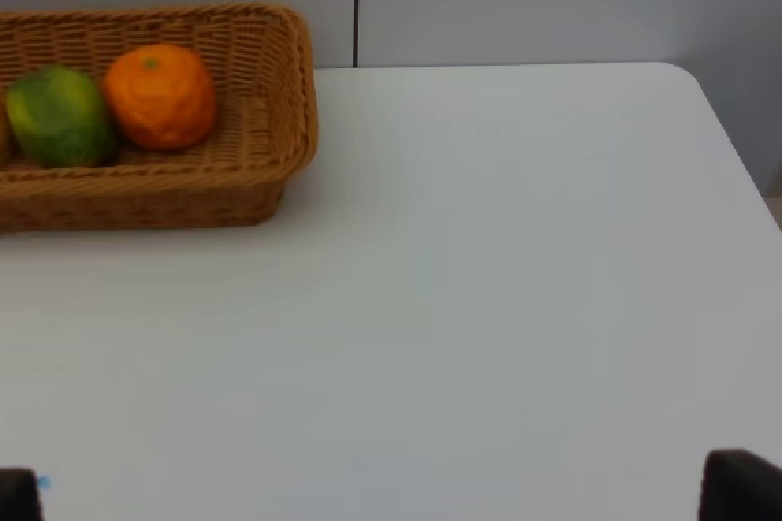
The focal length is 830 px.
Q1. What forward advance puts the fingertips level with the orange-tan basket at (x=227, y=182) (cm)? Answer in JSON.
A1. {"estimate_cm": 36.4}

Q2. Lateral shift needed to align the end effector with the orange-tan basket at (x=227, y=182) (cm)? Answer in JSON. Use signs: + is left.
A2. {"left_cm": 6.0}

